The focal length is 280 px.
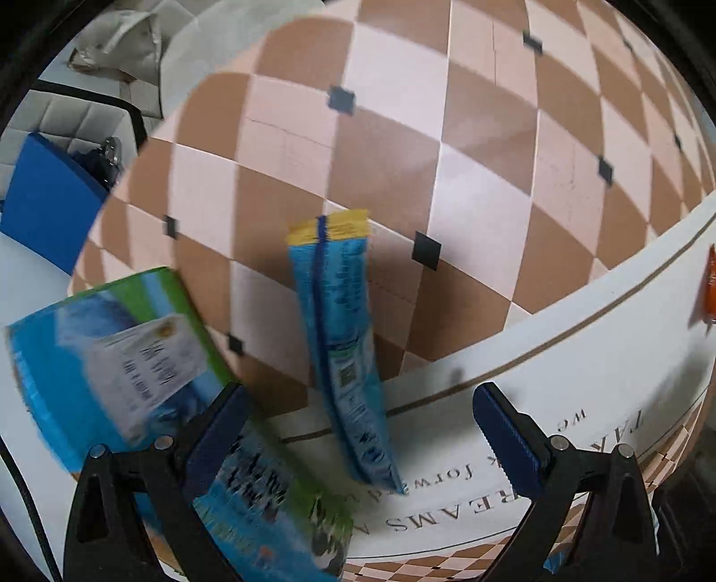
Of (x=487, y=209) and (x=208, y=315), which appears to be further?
(x=208, y=315)

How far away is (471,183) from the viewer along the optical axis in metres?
0.102

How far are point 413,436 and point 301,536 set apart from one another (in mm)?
103

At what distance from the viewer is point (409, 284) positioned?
0.394ft

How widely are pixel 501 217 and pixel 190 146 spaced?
0.162 metres

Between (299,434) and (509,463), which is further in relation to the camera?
(299,434)

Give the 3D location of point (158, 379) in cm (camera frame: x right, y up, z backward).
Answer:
(-9.7, -3.7, -10.2)

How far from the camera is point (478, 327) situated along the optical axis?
121 mm

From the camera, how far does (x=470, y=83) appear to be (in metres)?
0.087

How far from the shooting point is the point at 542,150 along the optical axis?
0.091m

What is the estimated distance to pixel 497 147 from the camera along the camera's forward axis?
0.312ft

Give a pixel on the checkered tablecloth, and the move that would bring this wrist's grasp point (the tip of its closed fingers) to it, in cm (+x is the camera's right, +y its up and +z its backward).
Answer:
(403,134), offset (1.9, 10.6, 3.0)

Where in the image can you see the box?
[125,358]

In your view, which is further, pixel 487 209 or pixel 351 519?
pixel 351 519

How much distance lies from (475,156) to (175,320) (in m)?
0.170

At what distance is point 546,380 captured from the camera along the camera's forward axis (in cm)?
12.3

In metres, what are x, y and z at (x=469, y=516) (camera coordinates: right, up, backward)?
(0.093, -0.181, -0.167)

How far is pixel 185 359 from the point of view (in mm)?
124

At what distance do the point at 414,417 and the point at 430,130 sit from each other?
144mm
